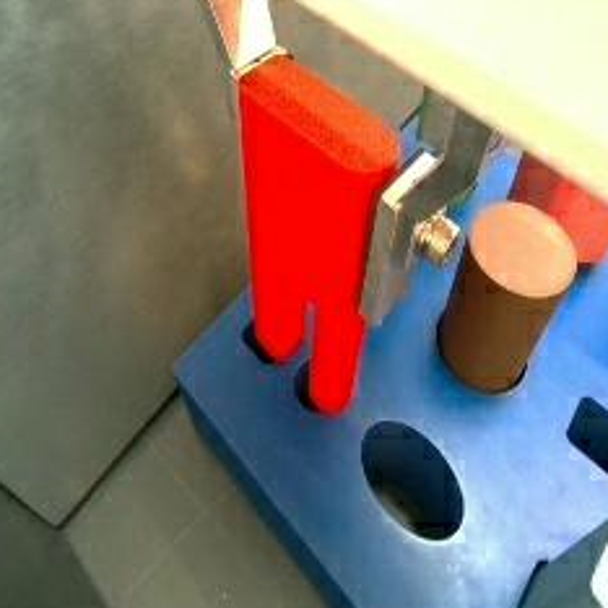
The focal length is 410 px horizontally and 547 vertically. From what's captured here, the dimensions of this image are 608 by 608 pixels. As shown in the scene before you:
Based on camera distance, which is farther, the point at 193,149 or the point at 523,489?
the point at 193,149

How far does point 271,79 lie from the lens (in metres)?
0.127

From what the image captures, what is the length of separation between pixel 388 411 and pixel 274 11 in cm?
23.0

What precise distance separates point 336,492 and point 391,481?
5.9 centimetres

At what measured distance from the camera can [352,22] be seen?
0.082 metres

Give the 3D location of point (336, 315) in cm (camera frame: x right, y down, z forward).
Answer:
(1.1, 0.3, 14.5)

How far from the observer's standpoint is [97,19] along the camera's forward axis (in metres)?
0.225

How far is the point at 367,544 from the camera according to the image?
0.158 meters

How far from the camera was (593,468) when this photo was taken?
0.170m

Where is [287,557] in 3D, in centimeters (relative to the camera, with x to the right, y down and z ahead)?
(-0.8, 9.5, 20.1)

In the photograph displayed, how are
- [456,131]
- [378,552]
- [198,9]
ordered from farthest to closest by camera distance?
[198,9] > [378,552] > [456,131]

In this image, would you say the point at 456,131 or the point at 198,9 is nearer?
the point at 456,131

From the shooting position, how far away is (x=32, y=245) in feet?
0.663

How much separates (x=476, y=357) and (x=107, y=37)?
23.3cm

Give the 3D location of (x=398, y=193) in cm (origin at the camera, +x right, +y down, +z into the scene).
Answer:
(2.5, -2.2, 10.8)

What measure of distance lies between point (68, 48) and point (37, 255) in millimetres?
87

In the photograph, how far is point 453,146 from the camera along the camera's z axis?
0.100 m

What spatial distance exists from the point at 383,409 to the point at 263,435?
5.5 cm

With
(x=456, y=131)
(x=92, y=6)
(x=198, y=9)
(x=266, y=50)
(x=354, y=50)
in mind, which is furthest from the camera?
(x=354, y=50)

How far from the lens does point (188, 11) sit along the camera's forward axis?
0.841 ft

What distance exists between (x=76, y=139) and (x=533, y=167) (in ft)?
0.781

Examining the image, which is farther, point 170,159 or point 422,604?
point 170,159

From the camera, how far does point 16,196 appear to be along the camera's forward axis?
199 millimetres
